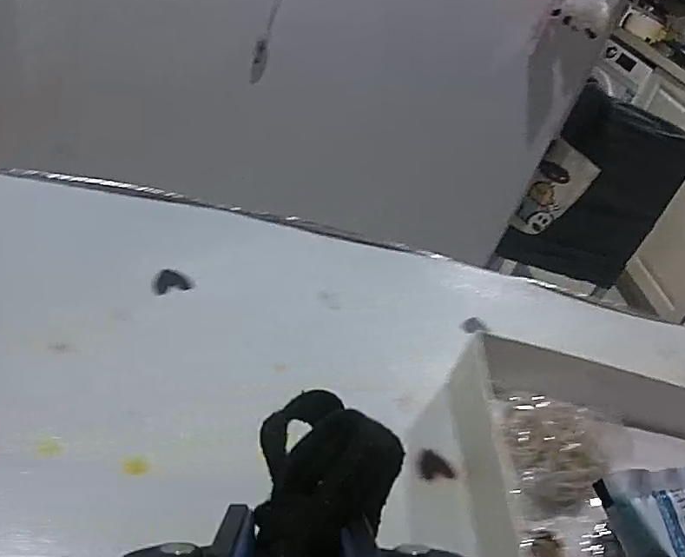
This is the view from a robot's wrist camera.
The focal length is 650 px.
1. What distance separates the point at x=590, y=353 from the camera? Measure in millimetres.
Depth: 582 mm.
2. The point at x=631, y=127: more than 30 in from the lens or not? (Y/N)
Y
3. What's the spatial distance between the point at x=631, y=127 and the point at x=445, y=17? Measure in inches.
19.4 in or so.
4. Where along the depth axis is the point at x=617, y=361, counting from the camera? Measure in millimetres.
Approximately 590 mm.
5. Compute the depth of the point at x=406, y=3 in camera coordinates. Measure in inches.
Around 41.0 in.
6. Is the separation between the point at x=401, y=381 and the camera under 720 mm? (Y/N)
Y
